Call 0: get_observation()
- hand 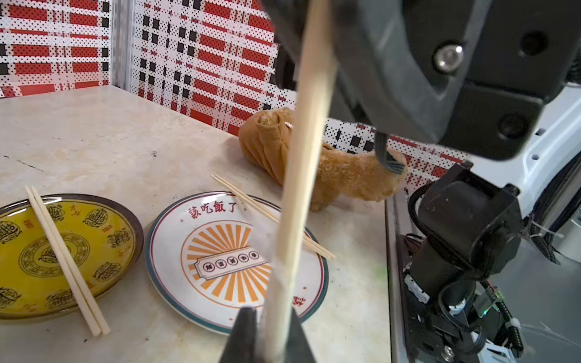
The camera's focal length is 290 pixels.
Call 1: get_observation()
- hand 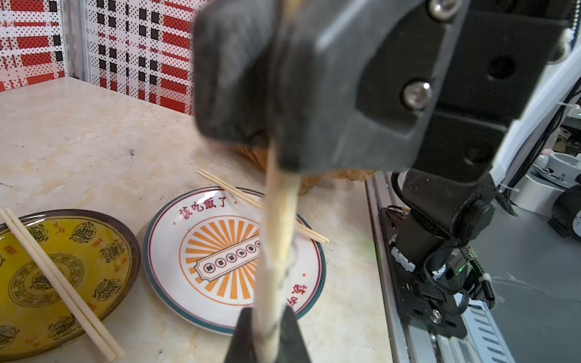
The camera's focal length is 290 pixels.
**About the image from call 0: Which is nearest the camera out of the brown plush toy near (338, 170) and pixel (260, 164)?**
brown plush toy near (338, 170)

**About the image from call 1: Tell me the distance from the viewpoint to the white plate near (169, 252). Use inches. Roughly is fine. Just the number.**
12

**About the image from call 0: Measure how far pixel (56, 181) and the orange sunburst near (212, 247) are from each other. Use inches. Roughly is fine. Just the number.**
9

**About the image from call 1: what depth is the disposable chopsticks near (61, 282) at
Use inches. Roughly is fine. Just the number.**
9

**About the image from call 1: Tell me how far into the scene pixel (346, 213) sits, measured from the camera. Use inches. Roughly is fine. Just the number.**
19

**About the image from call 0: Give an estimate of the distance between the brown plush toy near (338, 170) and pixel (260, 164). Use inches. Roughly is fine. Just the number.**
6

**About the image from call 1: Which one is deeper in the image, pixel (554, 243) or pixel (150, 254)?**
pixel (554, 243)

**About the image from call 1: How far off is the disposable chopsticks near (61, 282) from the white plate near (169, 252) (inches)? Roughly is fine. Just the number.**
4

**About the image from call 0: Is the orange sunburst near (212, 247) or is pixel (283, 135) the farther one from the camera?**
pixel (283, 135)

